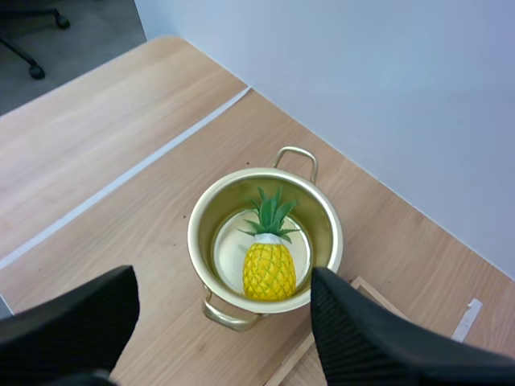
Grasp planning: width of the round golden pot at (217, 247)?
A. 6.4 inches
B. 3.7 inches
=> A.
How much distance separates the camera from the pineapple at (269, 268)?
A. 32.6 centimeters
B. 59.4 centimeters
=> A.
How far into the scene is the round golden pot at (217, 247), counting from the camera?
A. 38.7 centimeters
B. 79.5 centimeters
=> A.
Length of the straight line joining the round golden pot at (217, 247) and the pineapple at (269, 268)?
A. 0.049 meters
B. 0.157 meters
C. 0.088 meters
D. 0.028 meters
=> C.
